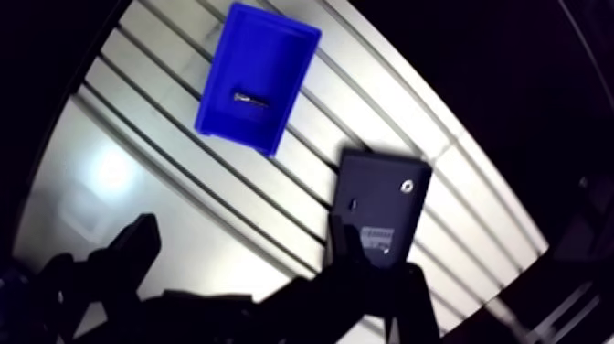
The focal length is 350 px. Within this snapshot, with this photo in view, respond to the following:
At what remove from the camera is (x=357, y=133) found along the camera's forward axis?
0.466 metres

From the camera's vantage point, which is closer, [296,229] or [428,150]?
[428,150]

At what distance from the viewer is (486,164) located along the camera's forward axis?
0.484 meters

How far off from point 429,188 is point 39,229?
0.695 meters

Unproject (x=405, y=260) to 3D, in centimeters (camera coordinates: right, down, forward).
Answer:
(15.8, 12.2, 51.9)

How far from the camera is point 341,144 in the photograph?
473 millimetres

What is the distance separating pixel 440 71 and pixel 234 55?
1141 millimetres

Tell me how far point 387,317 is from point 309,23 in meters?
0.381

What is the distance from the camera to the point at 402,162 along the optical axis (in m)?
0.462

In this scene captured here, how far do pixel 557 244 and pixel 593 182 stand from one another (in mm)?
341

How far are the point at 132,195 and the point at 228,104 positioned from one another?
0.209 meters

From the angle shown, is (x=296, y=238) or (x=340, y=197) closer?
(x=340, y=197)

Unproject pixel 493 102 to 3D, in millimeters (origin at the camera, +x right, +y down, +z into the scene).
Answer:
(841, -347, 1355)

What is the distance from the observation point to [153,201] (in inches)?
19.51

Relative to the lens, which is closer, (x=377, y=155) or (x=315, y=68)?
(x=315, y=68)

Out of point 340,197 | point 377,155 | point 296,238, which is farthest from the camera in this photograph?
point 296,238

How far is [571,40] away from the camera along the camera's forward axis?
1232 millimetres

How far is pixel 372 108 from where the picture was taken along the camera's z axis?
1.506ft

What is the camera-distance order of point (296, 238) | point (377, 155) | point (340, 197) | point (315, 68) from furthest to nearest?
point (296, 238)
point (340, 197)
point (377, 155)
point (315, 68)

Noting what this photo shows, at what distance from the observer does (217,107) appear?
1.463 ft

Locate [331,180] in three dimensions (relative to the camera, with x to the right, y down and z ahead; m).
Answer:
(0.039, -0.001, 0.495)

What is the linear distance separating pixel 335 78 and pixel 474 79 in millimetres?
1161

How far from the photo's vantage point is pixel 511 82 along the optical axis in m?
1.324
